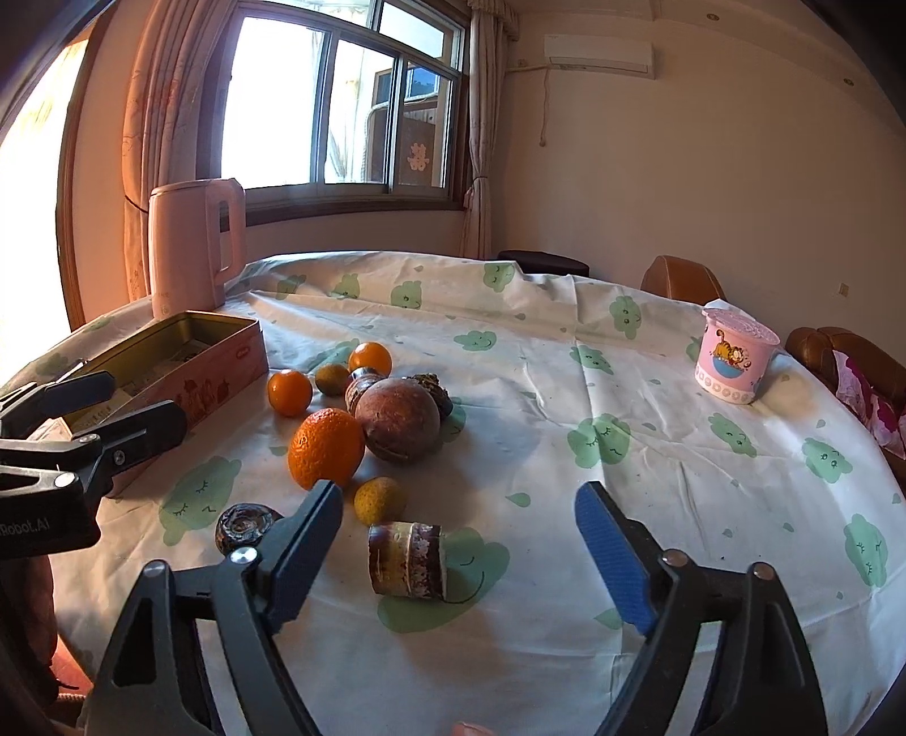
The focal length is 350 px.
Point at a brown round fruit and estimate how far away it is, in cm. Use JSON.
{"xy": [401, 419], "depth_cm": 18.1}
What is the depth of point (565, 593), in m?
0.131
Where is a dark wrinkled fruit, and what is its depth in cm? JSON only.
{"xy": [244, 527], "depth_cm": 12.8}
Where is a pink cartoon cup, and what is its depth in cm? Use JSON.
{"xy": [736, 363], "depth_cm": 27.8}
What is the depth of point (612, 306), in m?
0.405
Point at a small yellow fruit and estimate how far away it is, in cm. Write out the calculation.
Location: (380, 500)
Opposite edges: (352, 505), (407, 495)
Span in pixels = sqrt((407 - 352)^2 + (505 - 495)^2) = 56 px
True span: about 2.6 cm
Distance from the camera = focal length * true span / span in pixels = 350 * 2.6 / 56 = 16.2 cm
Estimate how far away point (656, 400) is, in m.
0.285
